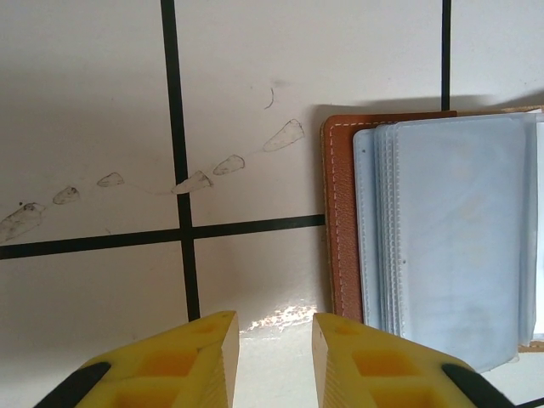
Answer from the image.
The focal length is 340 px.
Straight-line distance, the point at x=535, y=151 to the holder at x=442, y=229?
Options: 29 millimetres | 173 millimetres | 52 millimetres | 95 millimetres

52 millimetres

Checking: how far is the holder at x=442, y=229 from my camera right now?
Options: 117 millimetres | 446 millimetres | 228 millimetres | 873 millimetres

117 millimetres

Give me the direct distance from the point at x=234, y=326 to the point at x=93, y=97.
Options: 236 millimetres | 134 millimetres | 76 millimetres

76 millimetres

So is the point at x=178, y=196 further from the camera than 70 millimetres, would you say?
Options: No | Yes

Yes

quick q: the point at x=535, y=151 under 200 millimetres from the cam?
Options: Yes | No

Yes

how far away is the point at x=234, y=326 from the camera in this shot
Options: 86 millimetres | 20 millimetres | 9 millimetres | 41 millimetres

86 millimetres

